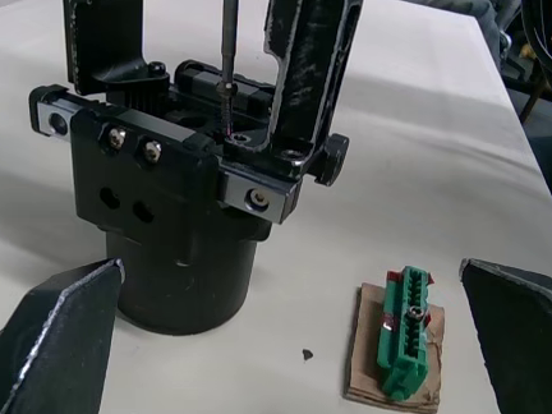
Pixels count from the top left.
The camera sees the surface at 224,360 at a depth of 6 inches.
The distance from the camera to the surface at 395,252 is 8 inches.
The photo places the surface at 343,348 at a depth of 6 inches.
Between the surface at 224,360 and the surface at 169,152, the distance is 3 inches.
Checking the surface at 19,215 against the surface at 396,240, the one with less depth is the surface at 19,215.
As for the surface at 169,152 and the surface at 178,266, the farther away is the surface at 178,266.
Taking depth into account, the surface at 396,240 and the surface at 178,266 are 4 inches apart.
